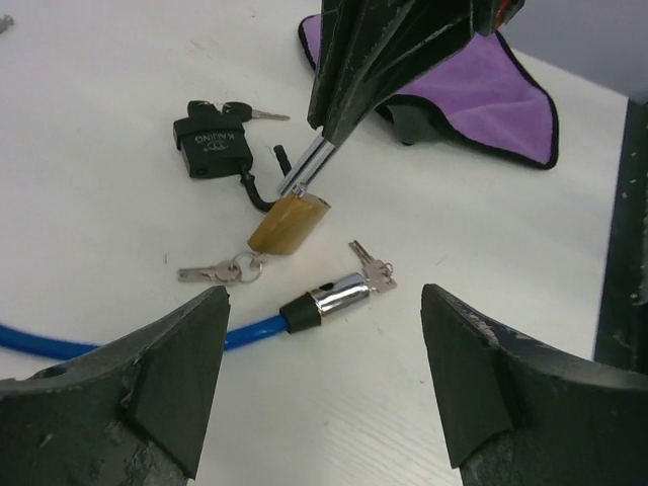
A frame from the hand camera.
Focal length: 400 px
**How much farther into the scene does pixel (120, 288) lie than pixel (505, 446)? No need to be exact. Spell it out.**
Nineteen centimetres

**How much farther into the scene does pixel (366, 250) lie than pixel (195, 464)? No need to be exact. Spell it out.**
Twenty centimetres

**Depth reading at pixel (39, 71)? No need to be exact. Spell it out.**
Thirty-seven centimetres

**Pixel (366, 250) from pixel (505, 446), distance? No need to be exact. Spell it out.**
Twenty-four centimetres

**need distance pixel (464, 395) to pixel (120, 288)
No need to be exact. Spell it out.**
Twenty-four centimetres

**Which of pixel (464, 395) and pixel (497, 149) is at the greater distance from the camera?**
Pixel (497, 149)

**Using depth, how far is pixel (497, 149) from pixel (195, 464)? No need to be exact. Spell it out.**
Thirty-eight centimetres

